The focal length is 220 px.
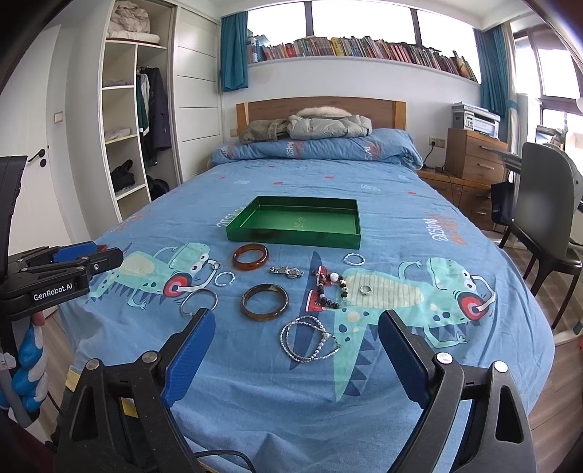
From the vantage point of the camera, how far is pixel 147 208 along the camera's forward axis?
84.3cm

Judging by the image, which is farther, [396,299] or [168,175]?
[168,175]

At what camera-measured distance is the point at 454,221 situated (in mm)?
587

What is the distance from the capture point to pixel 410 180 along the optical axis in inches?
41.30

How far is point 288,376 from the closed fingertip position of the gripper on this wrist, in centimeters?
17.9

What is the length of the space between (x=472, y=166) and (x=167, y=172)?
2.55 meters

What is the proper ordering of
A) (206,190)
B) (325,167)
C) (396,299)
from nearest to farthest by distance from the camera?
(396,299) < (206,190) < (325,167)

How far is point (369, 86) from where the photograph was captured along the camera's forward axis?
154.7 cm

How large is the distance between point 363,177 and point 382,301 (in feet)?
2.77

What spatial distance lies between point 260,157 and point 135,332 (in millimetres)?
1518

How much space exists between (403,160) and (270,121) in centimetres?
105.2

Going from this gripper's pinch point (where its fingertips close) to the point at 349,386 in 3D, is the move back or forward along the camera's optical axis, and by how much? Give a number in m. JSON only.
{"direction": "forward", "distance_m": 0.105}

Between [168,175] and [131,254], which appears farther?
[168,175]

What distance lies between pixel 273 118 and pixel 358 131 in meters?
0.88

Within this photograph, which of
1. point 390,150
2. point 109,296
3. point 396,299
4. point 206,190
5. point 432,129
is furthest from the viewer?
point 432,129

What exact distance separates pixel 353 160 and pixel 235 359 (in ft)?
4.89

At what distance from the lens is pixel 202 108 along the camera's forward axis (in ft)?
5.37

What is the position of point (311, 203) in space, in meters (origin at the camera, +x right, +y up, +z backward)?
(0.044, 0.133, -0.651)

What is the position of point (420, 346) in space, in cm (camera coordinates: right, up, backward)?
(5.1, -4.0, -7.6)

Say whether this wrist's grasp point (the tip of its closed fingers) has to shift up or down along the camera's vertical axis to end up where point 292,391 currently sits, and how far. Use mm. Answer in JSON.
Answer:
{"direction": "down", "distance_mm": 141}

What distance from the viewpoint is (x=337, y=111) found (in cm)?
149.4

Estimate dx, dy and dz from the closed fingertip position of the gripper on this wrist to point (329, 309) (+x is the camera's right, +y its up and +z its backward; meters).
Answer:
(0.049, -0.056, -0.203)

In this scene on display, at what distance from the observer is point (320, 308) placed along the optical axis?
33.1cm

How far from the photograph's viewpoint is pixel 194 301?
14.07 inches

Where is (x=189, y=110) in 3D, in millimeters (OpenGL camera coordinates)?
(-909, 1165, -1479)

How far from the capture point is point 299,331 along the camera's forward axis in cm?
30.2

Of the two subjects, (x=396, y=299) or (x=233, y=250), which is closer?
(x=396, y=299)
